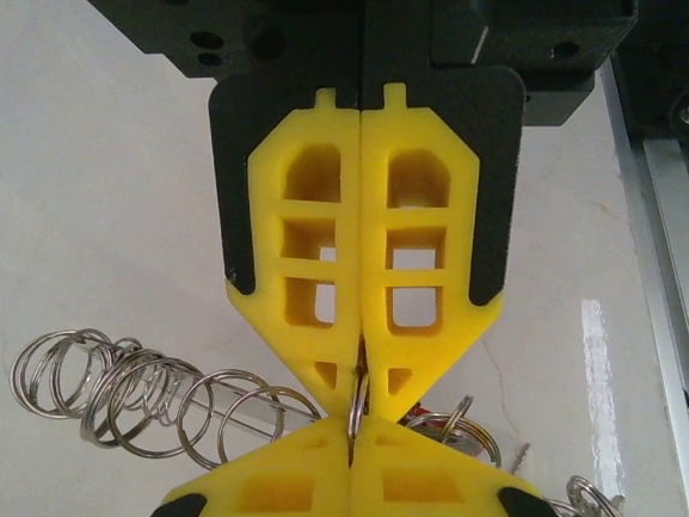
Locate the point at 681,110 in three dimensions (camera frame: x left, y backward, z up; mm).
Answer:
(-218, -302, 96)

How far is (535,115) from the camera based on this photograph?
12.2cm

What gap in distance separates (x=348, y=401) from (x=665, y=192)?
289mm

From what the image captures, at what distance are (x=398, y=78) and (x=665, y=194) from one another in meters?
0.28

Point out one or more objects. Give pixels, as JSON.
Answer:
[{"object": "thin keyring", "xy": [355, 406]}]

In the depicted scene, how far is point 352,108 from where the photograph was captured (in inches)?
3.13

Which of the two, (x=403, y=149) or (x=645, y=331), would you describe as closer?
(x=403, y=149)

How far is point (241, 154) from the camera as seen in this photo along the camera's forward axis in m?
0.08

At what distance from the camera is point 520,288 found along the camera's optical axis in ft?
0.88

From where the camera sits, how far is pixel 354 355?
89mm

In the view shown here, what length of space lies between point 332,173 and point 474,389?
0.19 metres

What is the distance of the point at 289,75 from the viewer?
8.0 centimetres

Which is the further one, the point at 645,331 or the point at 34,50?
the point at 34,50

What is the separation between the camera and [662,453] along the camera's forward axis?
21.7 cm

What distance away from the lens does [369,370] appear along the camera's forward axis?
90mm

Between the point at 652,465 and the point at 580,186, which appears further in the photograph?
the point at 580,186

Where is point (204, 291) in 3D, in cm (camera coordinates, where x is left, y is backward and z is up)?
(8.7, -29.2, -2.1)

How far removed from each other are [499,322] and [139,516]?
212 mm
